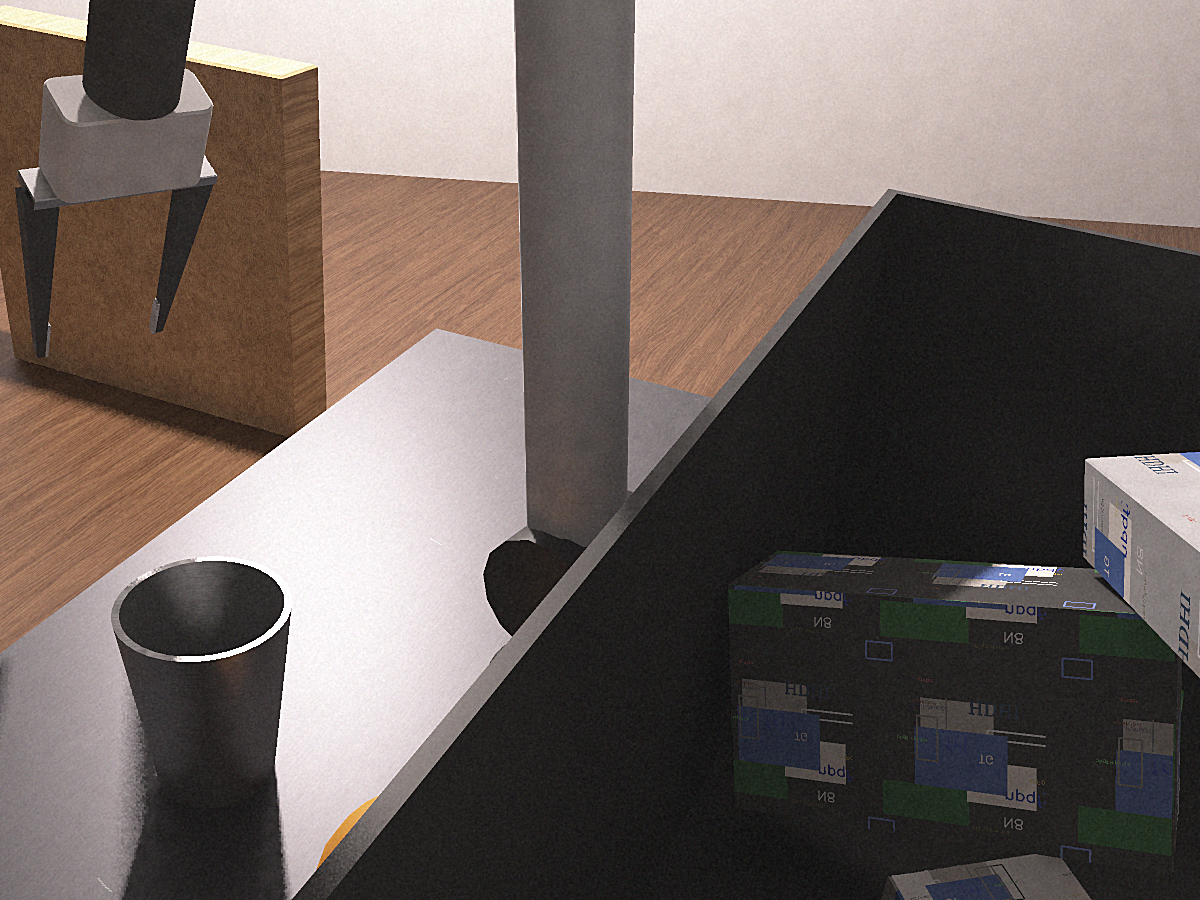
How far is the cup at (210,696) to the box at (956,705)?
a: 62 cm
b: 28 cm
b
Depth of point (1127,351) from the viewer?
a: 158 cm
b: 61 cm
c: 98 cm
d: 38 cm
b
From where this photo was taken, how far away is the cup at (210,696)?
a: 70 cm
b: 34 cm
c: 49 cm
c
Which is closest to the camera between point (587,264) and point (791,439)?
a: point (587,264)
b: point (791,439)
a
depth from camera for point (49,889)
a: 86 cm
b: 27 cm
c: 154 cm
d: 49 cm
d
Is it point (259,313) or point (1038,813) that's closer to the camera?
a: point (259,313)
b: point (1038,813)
b
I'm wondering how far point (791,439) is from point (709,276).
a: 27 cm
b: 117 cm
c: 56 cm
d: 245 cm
d
